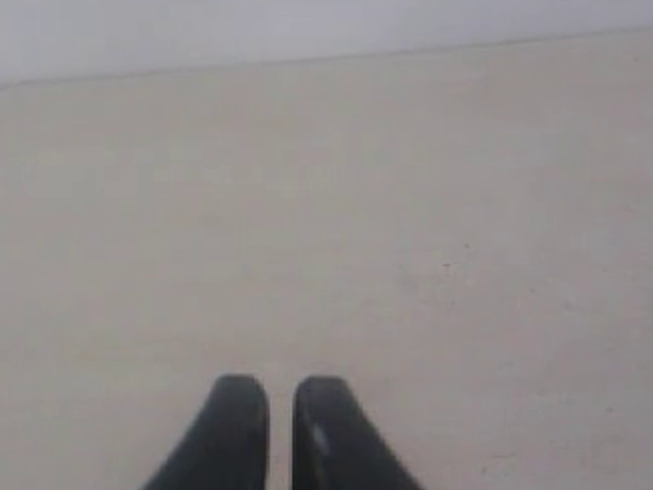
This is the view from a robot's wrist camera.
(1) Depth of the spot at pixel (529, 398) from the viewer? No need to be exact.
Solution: 15 in.
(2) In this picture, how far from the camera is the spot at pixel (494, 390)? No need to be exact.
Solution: 15 in.
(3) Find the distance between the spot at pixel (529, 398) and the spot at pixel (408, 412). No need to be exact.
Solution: 2 in.
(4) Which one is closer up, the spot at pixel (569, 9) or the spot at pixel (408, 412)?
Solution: The spot at pixel (408, 412).
